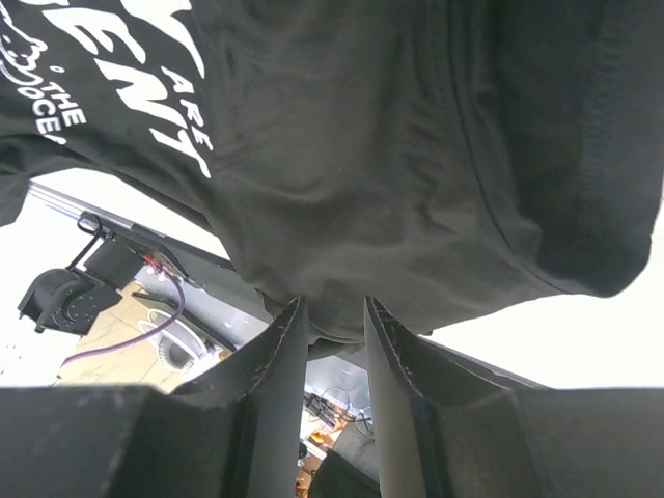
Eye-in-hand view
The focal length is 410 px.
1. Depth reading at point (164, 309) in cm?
approximately 85.7 centimeters
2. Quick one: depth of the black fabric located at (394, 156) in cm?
approximately 17.0 centimeters
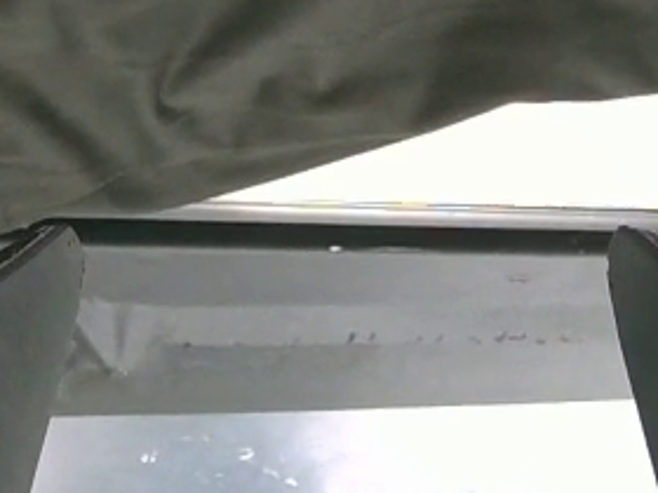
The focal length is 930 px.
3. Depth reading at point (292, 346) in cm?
approximately 36.8 centimeters
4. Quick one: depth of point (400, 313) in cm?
approximately 35.8 centimeters
